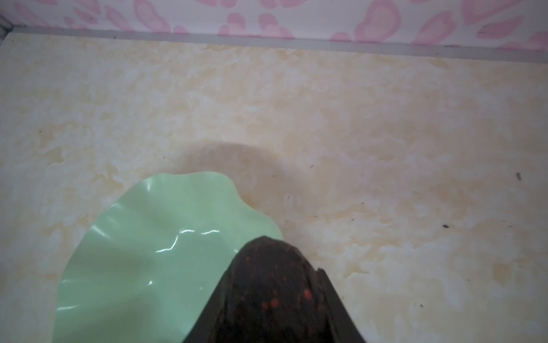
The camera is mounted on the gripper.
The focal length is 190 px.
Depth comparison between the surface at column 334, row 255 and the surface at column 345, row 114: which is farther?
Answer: surface at column 345, row 114
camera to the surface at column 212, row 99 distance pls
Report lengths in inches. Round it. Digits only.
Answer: 11
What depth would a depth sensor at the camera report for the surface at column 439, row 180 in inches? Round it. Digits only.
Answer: 9
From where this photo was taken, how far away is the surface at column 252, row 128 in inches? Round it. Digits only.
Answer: 11
